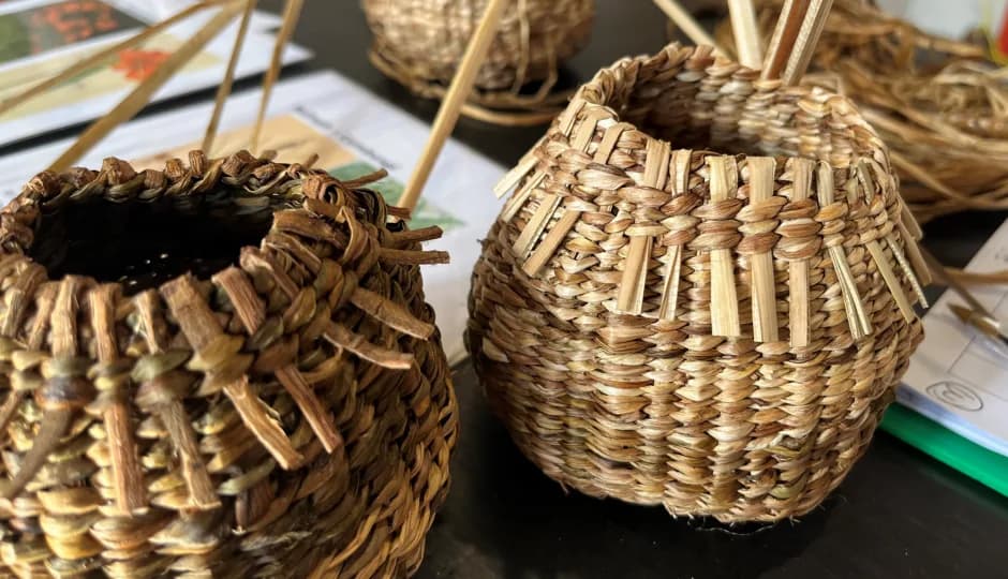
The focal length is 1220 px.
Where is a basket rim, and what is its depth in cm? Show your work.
Location: (720, 64)
Edge pixels: (584, 84), (877, 132)
Apparent size = sqrt((877 - 584)^2 + (132 - 84)^2) = 297 px
Actual size ≈ 8.6 cm
Depth = focal length * actual size / apparent size = 1220 * 8.6 / 297 = 35.3 cm
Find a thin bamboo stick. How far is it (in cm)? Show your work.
Location: (800, 264)
Edge pixels: (798, 345), (802, 159)
Apparent size = sqrt((802 - 798)^2 + (345 - 159)^2) = 186 px
Actual size ≈ 4.8 cm
Depth = focal length * actual size / apparent size = 1220 * 4.8 / 186 = 31.5 cm
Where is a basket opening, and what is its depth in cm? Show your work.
Location: (737, 117)
Edge pixels: (582, 93), (876, 138)
Apparent size = sqrt((876 - 582)^2 + (138 - 93)^2) = 297 px
Actual size ≈ 9.0 cm
Depth = focal length * actual size / apparent size = 1220 * 9.0 / 297 = 37.0 cm
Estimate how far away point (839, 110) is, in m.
0.351
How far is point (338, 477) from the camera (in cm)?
28.1
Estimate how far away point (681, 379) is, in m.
0.323
